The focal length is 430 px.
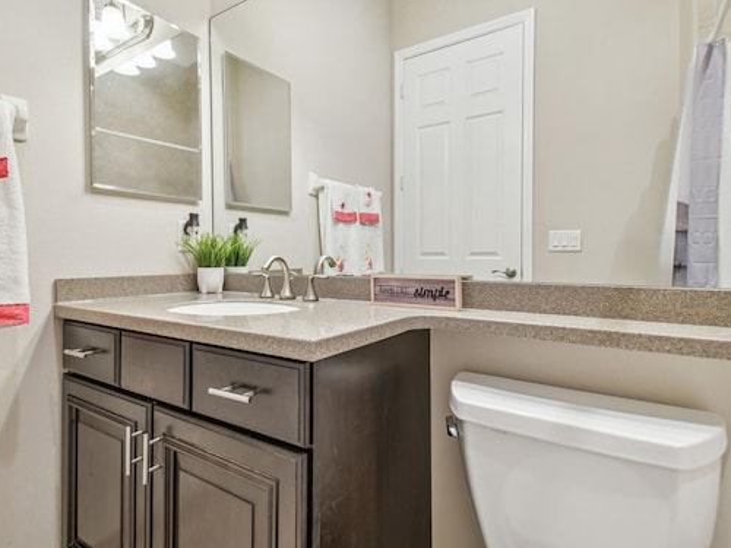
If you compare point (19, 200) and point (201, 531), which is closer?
point (201, 531)

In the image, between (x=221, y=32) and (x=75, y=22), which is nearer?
(x=75, y=22)

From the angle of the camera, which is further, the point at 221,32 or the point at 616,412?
the point at 221,32

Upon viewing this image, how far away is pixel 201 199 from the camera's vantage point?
181 centimetres

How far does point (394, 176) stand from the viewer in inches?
51.8

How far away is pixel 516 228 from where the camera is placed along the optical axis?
112cm

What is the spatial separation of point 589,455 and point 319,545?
531 millimetres

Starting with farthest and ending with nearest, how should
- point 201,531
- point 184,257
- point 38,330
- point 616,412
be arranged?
point 184,257 → point 38,330 → point 201,531 → point 616,412

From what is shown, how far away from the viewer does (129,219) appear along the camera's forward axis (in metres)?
1.59

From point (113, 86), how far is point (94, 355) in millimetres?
921

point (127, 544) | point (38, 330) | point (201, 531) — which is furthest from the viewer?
point (38, 330)

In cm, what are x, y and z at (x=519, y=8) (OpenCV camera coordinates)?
(42, -71, 111)

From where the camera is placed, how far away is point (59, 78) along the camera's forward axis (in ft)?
4.61

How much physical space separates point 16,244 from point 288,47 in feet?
3.63

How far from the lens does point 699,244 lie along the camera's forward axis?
874 millimetres

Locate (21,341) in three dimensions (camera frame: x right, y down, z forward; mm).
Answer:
(-1035, 201, 1358)

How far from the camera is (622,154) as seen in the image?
3.19ft

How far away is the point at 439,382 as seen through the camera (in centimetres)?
120

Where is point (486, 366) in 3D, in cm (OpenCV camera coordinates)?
(32, 24, 111)

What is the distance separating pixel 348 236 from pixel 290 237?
12.5 inches

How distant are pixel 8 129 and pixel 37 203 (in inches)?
9.9

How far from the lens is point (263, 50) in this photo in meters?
1.71

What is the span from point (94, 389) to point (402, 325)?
953 millimetres
